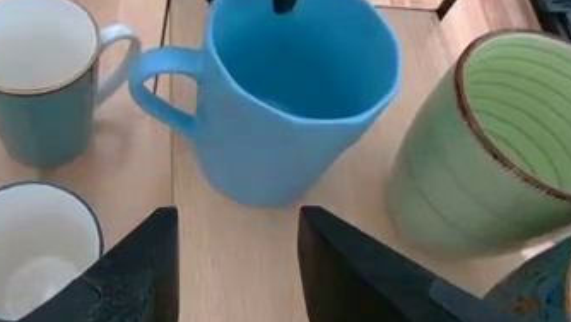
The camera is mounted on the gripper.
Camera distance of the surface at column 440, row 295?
Depth: 0.074 m.

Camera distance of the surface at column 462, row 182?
Depth: 0.254 m.

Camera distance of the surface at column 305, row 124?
Depth: 0.223 m.

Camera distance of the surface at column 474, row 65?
Depth: 0.266 m.

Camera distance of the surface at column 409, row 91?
Depth: 0.378 m.

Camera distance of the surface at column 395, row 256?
Depth: 0.087 m.

